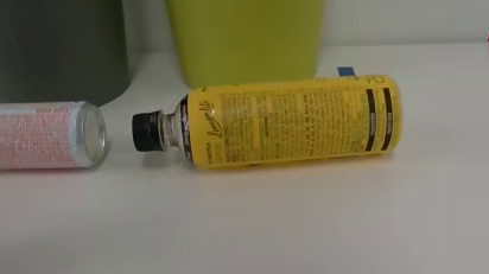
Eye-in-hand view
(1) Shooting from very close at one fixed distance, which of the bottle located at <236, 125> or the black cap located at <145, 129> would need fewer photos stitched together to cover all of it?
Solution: the black cap
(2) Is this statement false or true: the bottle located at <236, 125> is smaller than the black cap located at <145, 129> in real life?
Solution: false
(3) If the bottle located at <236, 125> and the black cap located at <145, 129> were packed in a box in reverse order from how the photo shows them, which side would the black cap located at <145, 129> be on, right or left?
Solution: right
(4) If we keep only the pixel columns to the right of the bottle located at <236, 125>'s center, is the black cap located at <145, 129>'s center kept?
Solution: no
